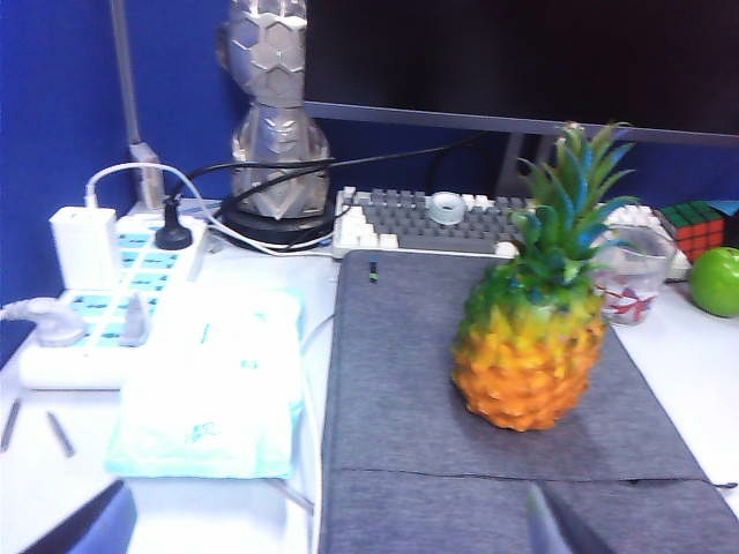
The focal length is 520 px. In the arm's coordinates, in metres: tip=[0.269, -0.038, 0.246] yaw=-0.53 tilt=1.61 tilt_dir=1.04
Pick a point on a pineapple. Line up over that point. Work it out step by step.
Pineapple: at (532, 328)
Where the gripper would land: below the picture
Gap right in the picture: about 0.118 m
Gap up in the picture: about 0.232 m
Picture right, in the arm's axes = (cos(yaw), sin(yaw)) = (cos(-0.53), sin(-0.53)) = (0.863, -0.506)
Picture up, in the arm's axes = (-sin(yaw), cos(yaw)) = (0.506, 0.863)
Move = gap right * picture right + gap up * picture up = 0.118 * (0.863, -0.506) + 0.232 * (0.506, 0.863) = (0.219, 0.141) m
New position = tip + move = (0.269, -0.038) + (0.219, 0.141) = (0.488, 0.103) m
Length of the move = sqrt(0.219^2 + 0.141^2) = 0.260 m
Lined up to begin with (within 0.02 m)? 0.260 >= 0.02, so no
